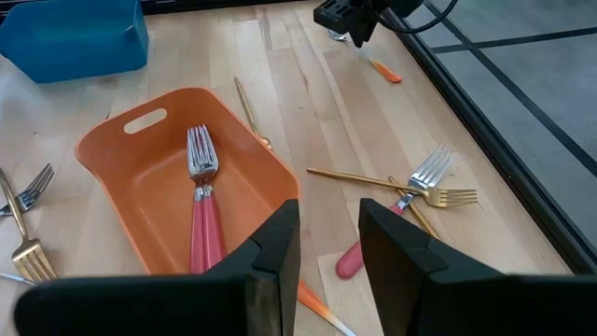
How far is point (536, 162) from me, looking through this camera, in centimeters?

145 cm.

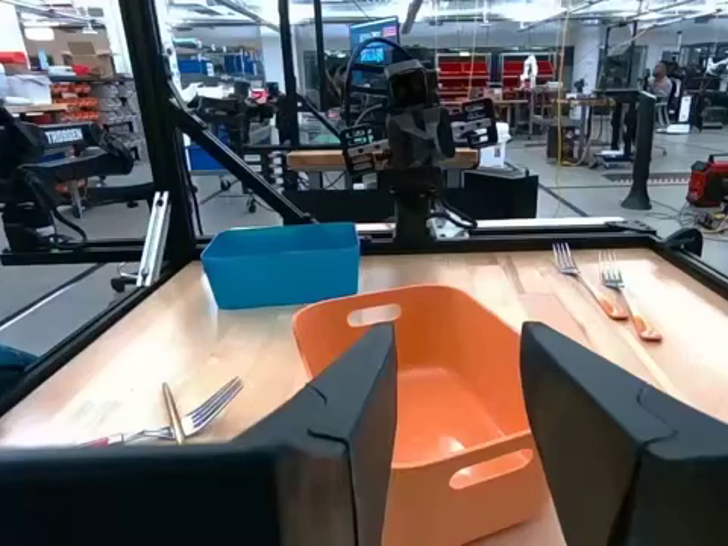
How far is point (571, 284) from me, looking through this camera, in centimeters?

60 cm.

